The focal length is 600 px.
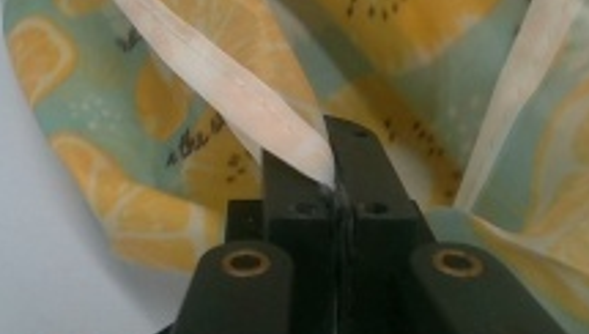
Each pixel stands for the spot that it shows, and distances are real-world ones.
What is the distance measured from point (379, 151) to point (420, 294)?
34mm

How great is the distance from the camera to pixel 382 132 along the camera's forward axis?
17.1 centimetres

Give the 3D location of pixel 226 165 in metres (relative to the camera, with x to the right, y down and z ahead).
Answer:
(-0.018, 0.000, 0.158)

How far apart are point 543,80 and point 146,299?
11.5 cm

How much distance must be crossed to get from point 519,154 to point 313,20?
7.4cm

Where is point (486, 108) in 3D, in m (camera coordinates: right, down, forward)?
(0.043, -0.013, 0.134)

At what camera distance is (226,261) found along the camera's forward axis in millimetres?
73

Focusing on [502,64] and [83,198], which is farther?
[83,198]

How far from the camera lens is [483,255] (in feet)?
0.25

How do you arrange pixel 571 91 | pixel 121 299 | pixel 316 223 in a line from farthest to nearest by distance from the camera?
1. pixel 121 299
2. pixel 571 91
3. pixel 316 223

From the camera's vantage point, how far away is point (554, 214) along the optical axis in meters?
0.13

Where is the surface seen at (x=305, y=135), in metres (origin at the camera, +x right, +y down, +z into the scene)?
(0.002, -0.005, 0.101)

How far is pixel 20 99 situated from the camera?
20.2 cm

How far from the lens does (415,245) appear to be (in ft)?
0.26

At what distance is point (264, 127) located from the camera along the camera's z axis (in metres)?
0.10

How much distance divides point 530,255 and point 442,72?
1.88 inches

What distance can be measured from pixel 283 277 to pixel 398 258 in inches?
0.71

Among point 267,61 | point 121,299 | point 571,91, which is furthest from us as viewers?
point 121,299

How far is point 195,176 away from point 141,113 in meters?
0.03

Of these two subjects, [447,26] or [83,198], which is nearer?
[447,26]

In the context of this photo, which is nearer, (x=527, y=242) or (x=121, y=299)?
(x=527, y=242)

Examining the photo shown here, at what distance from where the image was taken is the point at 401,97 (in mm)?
163

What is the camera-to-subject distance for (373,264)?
0.262 feet
